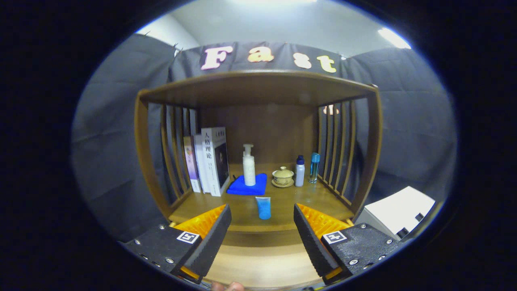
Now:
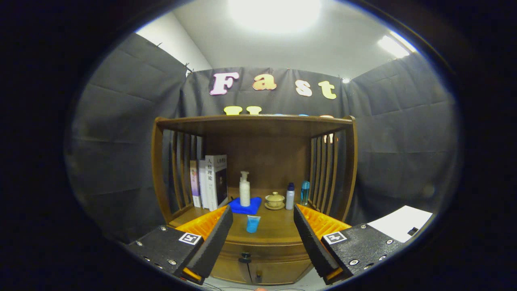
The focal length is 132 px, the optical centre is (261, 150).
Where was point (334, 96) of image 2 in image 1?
[334, 70]
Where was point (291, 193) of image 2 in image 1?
[301, 167]
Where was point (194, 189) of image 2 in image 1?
[191, 171]
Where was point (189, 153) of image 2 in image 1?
[181, 130]
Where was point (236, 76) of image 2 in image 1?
[230, 49]
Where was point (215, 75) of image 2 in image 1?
[207, 50]
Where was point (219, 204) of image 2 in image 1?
[222, 187]
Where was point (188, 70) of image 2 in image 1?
[177, 50]
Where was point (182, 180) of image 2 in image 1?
[176, 162]
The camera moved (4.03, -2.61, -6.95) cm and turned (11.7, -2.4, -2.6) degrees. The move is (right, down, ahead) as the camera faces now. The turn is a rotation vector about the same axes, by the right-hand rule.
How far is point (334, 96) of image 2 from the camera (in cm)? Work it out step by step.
Same point in image 1: (334, 70)
Lens distortion: too large to triangulate
Estimated depth ≈ 109.9 cm
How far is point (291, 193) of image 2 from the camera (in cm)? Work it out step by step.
Same point in image 1: (301, 167)
Lens distortion: too large to triangulate
Estimated depth ≈ 50.2 cm
